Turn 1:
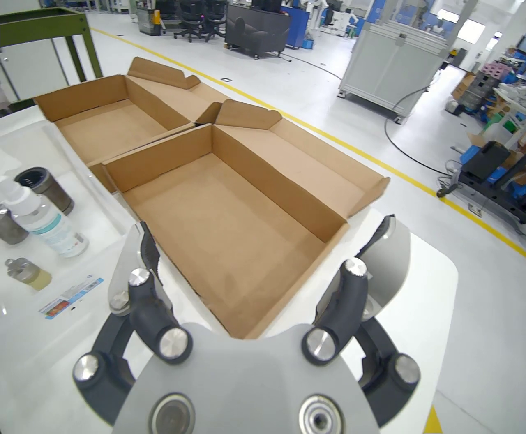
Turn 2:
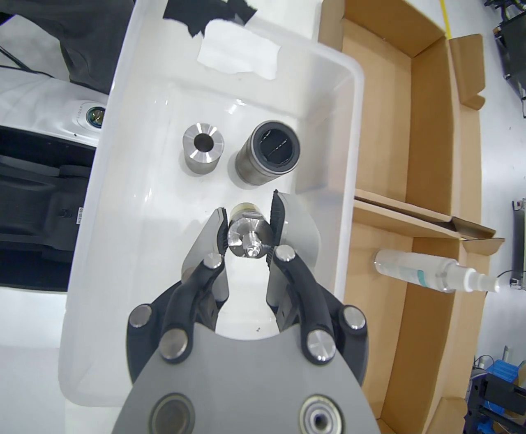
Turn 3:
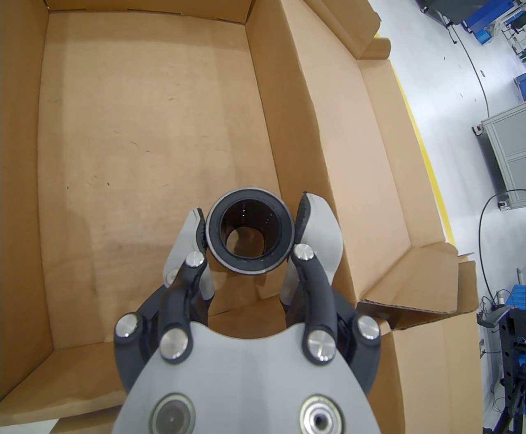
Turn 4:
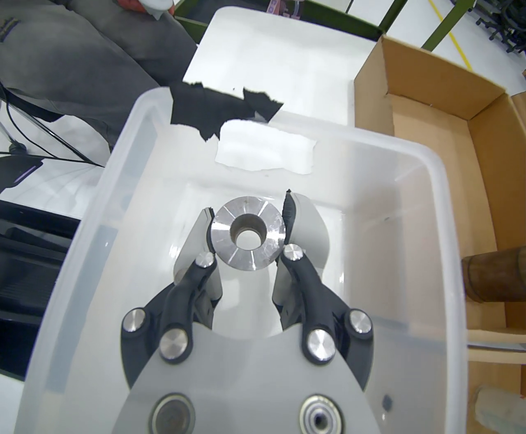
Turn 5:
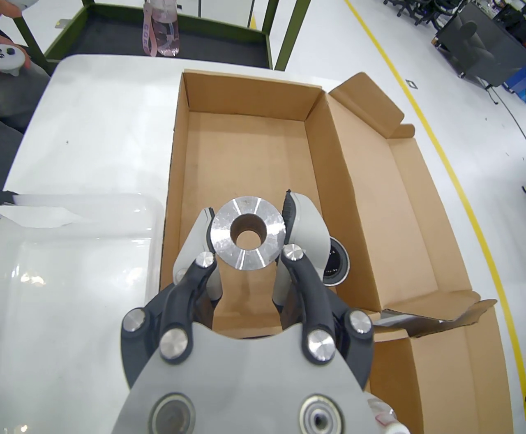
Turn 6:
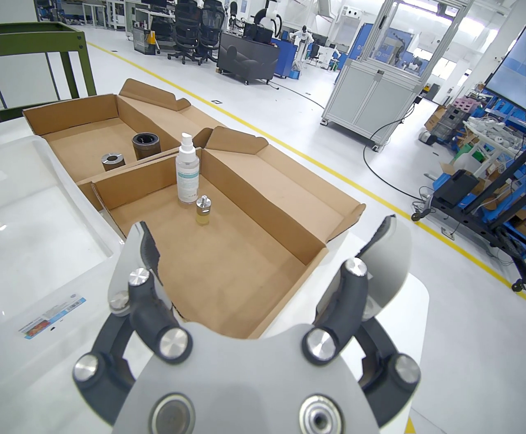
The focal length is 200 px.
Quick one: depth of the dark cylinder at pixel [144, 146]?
380mm
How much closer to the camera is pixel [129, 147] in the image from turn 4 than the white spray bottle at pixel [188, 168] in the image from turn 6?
226mm
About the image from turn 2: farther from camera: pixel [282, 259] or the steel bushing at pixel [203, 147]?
The steel bushing at pixel [203, 147]
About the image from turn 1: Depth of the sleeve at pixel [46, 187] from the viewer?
263mm
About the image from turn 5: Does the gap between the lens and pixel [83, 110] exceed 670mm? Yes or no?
No
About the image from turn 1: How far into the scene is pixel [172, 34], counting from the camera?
3700mm
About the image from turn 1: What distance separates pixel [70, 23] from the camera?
519mm
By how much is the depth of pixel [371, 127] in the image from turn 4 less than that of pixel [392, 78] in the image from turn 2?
114mm
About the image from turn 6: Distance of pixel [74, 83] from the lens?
887mm
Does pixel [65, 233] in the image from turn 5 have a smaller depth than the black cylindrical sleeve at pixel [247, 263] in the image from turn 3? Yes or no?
No
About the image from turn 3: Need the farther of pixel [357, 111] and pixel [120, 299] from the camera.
Pixel [357, 111]
